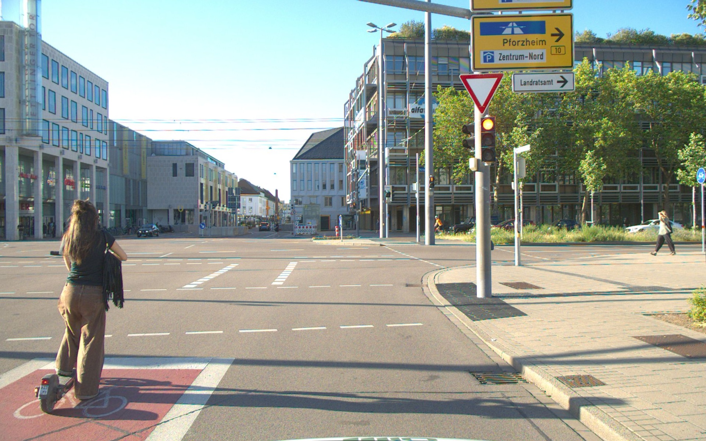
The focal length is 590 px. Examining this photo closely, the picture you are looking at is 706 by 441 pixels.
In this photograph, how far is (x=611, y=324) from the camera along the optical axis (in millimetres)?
8001

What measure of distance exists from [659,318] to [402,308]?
386 cm

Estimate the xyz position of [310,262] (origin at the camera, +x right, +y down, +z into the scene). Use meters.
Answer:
(-1.60, 1.45, 19.68)

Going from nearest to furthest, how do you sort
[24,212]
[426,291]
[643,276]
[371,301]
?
[371,301] → [426,291] → [643,276] → [24,212]

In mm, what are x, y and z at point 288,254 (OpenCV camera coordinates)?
(-2847, 1425, 23956)

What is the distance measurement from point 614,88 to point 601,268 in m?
45.9

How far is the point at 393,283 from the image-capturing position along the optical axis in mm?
13697

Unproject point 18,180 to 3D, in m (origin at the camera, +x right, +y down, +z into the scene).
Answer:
(-34.79, -3.54, 60.65)

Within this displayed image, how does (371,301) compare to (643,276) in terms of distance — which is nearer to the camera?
(371,301)

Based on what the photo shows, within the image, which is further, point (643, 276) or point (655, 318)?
point (643, 276)

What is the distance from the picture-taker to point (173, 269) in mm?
17614

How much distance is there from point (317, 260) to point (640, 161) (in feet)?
155

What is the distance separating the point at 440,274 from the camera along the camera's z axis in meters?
15.7

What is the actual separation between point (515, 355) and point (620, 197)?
68.9m

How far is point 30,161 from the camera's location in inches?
2733

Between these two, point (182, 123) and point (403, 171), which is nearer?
point (182, 123)

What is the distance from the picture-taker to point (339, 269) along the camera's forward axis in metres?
17.5

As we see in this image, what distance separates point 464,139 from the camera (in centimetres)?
5946

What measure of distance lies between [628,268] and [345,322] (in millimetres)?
10671

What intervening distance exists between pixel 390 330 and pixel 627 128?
2228 inches

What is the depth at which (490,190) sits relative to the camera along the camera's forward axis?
67.1m

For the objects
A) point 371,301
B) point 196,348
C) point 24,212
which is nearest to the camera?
point 196,348

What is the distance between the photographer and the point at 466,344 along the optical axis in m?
7.29
